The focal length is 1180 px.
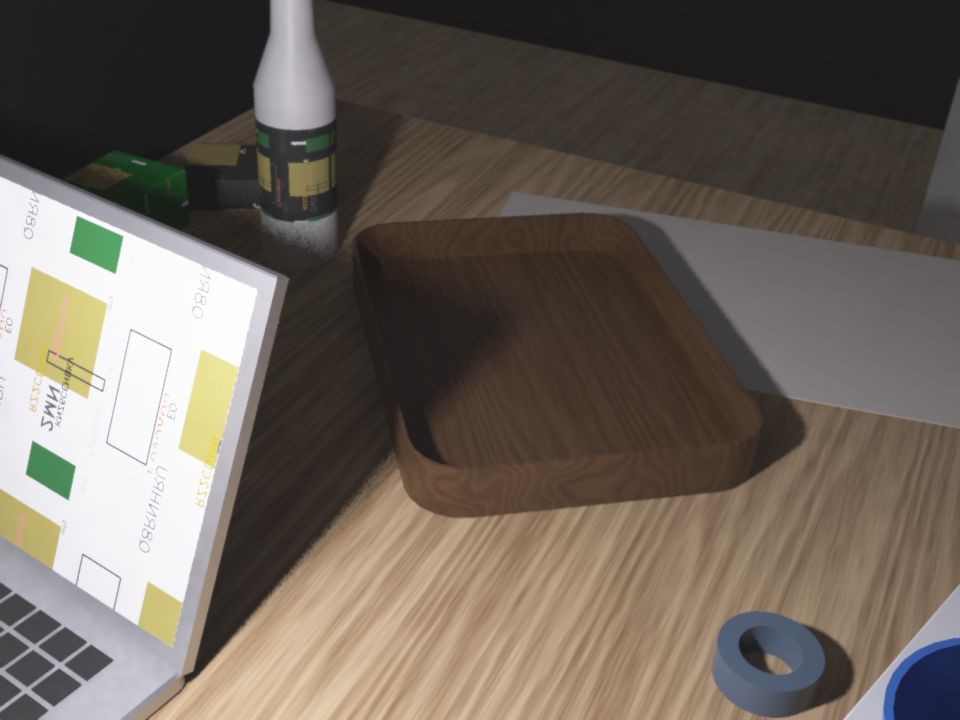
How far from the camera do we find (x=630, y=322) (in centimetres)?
87.4

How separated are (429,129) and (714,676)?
2.338ft

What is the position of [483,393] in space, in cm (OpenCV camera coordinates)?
(0.2, 2.2, 78.7)

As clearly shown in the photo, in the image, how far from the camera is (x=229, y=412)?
53.9cm

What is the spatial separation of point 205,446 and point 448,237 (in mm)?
421

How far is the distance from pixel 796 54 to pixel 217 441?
370.1 centimetres

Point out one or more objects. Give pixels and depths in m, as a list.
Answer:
- tray (544, 367): 0.817 m

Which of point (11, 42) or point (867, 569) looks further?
point (11, 42)

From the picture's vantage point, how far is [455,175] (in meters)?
1.082

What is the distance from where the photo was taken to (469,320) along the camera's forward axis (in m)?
0.864

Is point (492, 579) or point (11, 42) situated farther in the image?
point (11, 42)

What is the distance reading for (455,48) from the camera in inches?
166.13

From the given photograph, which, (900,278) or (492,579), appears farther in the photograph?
(900,278)

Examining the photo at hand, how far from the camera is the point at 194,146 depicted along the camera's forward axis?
3.401ft

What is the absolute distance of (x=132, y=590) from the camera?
57.8 cm

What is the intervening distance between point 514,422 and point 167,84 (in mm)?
522

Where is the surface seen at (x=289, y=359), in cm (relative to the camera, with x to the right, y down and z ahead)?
(-13.1, 0.0, 81.6)

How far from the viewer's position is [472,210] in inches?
40.30
